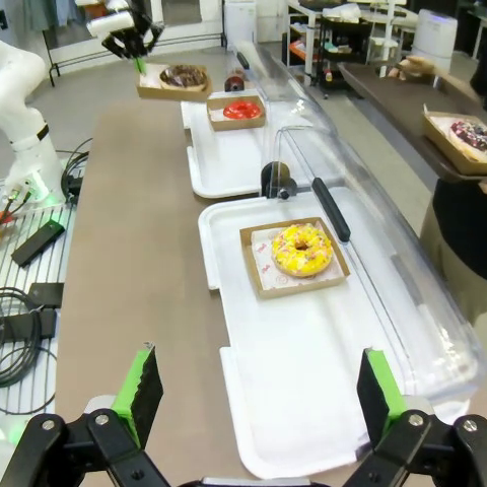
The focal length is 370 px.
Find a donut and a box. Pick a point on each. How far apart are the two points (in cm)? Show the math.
Donut: at (303, 253), depth ≈ 55.5 cm
Box: at (245, 233), depth ≈ 59.5 cm
Offset across the image ≈ 9.4 cm
Depth offset = 59.5 - 55.5 = 4.0 cm
Total distance = sqrt(offset across the image^2 + depth offset^2) = sqrt(9.4^2 + 4.0^2) = 10.2 cm
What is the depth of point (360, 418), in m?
0.40
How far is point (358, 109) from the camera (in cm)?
271.3
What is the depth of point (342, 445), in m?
0.38
